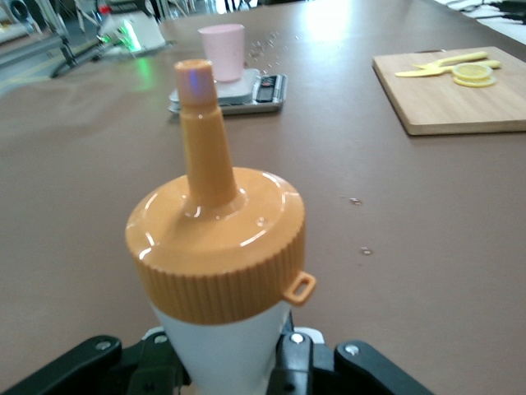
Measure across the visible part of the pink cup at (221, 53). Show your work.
Physical span ≈ 6.6 cm
Edge pixels: (205, 53), (243, 53)
Span in the image = 243 - 205 = 38 px
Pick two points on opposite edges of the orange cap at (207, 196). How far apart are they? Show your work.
Physical span ≈ 6.2 cm
Edge pixels: (175, 66), (239, 320)
Span in the image = √((239 - 175)² + (320 - 66)²) = 262 px
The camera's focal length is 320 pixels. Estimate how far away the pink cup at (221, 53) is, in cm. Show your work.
Depth = focal length · physical span / span in the image = 320 · 6.6 / 38 = 55.6 cm
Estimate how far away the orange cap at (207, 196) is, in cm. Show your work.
Depth = focal length · physical span / span in the image = 320 · 6.2 / 262 = 7.6 cm
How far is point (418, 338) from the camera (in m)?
0.22
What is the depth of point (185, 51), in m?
0.97
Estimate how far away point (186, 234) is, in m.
0.08
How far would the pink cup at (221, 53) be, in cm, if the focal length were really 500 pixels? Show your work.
Depth = focal length · physical span / span in the image = 500 · 6.6 / 38 = 86.8 cm
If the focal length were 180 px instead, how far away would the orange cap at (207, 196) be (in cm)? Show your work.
Depth = focal length · physical span / span in the image = 180 · 6.2 / 262 = 4.3 cm
